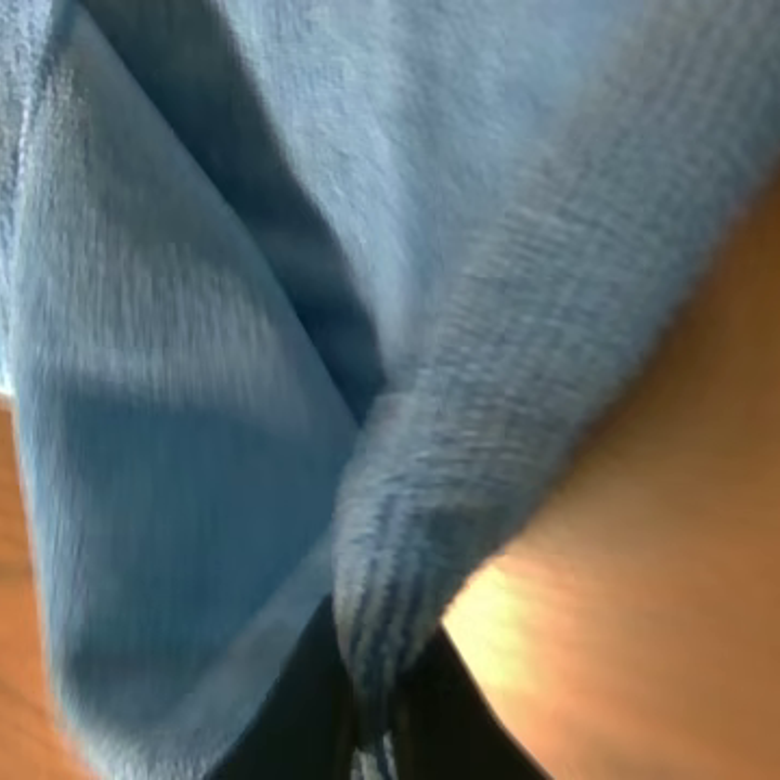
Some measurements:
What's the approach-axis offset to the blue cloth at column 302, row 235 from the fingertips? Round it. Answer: approximately 9 cm
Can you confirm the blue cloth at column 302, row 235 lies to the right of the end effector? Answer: no
